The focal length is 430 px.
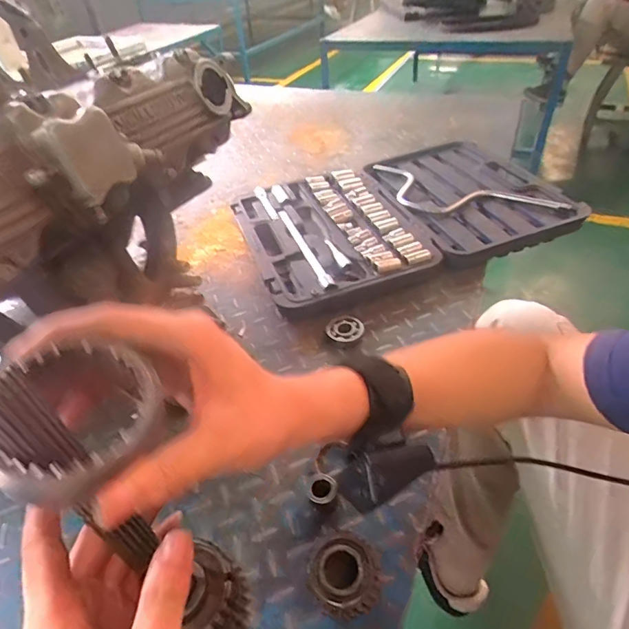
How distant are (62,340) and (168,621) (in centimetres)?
13.5

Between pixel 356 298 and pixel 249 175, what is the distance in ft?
1.902

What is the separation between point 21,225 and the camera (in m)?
0.310

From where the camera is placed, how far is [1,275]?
11.89 inches

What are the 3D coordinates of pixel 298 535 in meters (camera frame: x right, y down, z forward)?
(-0.016, 0.217, 0.420)

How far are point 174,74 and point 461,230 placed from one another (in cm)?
52.1

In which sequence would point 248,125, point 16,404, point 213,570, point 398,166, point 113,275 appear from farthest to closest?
1. point 248,125
2. point 398,166
3. point 113,275
4. point 213,570
5. point 16,404

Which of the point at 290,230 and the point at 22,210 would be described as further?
the point at 290,230

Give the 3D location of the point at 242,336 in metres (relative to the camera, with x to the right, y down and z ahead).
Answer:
(-0.108, 0.032, 0.640)

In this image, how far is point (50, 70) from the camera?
611mm

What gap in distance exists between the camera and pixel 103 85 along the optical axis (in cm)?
37.7

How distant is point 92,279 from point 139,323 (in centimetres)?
30.3

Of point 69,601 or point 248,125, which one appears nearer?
point 69,601

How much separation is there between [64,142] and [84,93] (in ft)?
0.340

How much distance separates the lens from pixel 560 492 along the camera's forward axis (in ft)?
1.605

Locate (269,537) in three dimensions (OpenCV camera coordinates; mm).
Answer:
(-44, 217, 417)

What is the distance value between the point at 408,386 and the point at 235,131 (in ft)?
3.862

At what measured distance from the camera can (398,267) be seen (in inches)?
26.16

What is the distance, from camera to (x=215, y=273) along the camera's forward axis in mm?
763

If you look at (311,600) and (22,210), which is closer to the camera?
(22,210)

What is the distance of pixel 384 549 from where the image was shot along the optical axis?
39.6 centimetres

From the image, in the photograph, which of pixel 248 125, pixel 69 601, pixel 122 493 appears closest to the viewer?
pixel 122 493

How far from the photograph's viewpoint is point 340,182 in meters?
0.879
